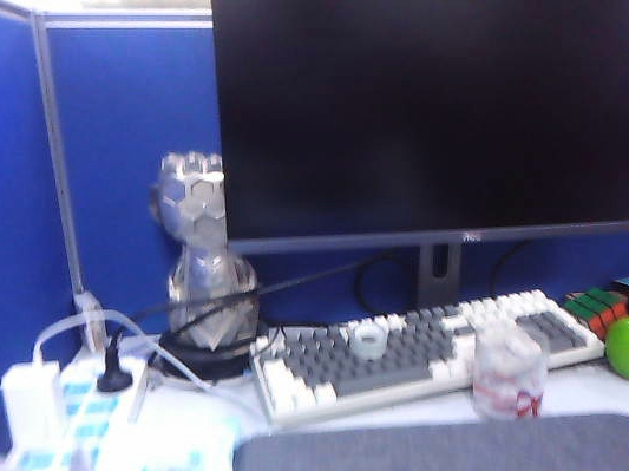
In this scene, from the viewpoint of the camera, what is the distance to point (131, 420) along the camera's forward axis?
0.578 meters

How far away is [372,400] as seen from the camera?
60.1 cm

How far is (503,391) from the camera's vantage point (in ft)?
1.863

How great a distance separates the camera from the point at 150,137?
0.736m

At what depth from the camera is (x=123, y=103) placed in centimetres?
72.1

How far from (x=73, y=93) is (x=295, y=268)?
37.9 cm

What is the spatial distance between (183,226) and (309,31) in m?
0.273

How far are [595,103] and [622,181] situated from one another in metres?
0.111

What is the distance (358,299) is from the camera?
838 millimetres

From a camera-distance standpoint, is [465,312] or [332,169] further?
[465,312]

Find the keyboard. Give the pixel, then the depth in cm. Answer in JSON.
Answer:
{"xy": [411, 353], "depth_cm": 65.5}

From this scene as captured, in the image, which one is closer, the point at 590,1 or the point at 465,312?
the point at 590,1

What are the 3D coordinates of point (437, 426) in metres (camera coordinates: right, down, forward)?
(0.125, 0.195, 0.541)

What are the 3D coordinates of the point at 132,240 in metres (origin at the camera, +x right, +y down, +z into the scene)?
(-0.259, 0.007, 0.771)

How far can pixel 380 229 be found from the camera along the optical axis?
655 millimetres

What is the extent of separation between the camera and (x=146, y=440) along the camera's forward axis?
0.488 m

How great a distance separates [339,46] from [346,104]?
2.42 inches

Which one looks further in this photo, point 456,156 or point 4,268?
point 456,156
